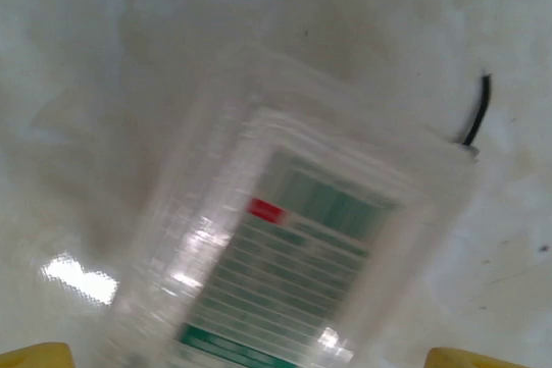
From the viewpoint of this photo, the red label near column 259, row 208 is 0.072 meters away.
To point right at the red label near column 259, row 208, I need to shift 0.002 meters to the right and 0.042 meters up.
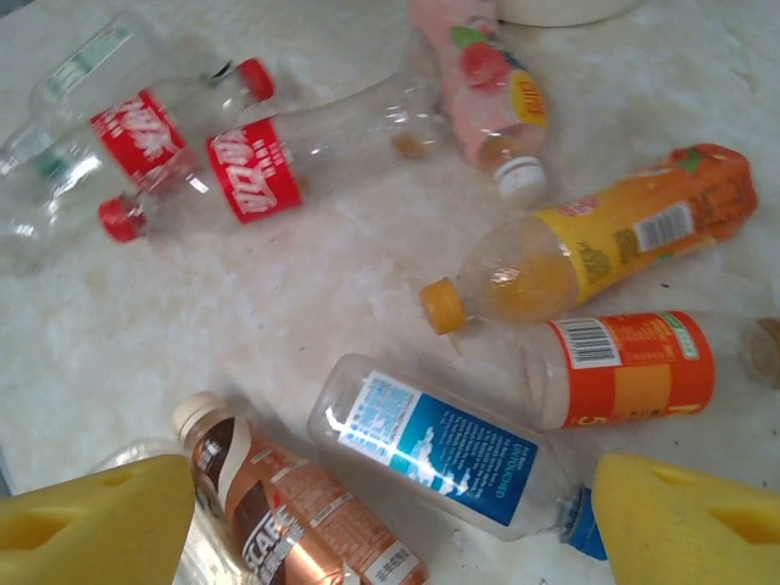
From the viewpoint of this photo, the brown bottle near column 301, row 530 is 0.219 meters away.
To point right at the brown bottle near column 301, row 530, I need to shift 0.041 meters to the left and 0.120 meters down.
